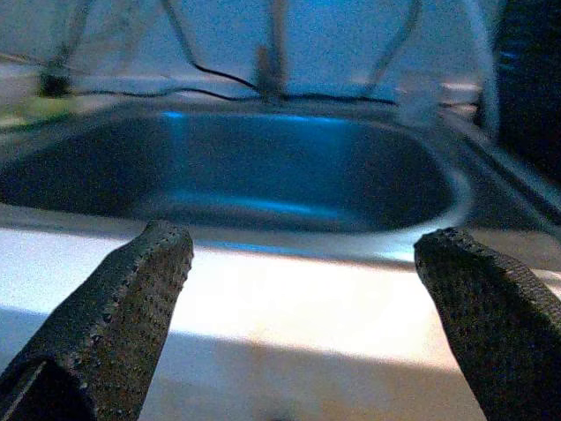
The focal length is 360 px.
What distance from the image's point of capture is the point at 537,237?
0.238 m

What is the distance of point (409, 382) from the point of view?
15.3cm

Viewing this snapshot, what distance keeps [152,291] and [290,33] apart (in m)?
0.593

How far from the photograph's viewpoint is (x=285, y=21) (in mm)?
569

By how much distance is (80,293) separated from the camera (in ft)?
0.220

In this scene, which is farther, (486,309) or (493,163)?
(493,163)

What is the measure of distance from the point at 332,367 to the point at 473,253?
99 millimetres

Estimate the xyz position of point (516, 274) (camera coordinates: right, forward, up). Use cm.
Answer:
(4.7, 7.1, -1.3)

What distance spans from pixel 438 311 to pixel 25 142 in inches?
19.60

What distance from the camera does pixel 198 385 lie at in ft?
0.582

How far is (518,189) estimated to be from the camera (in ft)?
1.017

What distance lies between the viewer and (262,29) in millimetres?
574

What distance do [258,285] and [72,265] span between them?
11.2 centimetres

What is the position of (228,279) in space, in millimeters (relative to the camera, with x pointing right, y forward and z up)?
(-29, 196, -38)

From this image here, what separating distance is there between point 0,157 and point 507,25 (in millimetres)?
595

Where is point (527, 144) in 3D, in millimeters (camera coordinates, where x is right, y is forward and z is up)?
(251, 358, 67)

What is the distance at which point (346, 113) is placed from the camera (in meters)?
0.563

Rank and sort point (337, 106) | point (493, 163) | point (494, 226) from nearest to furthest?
point (494, 226) < point (493, 163) < point (337, 106)

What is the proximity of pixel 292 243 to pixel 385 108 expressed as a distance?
0.427m

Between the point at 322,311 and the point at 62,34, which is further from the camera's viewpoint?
the point at 62,34

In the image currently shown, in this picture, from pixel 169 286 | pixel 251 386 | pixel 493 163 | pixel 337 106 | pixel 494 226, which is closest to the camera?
pixel 169 286

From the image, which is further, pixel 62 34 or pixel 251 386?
pixel 62 34

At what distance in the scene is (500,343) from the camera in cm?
7.1
